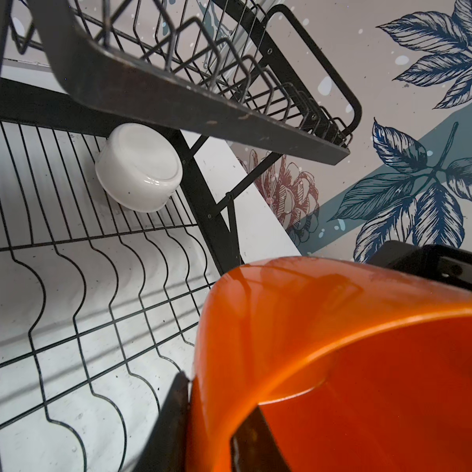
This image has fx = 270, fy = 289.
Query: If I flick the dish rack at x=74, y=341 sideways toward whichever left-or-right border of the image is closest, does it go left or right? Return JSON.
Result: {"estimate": "left"}
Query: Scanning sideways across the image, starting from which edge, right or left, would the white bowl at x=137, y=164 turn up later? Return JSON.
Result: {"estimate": "right"}
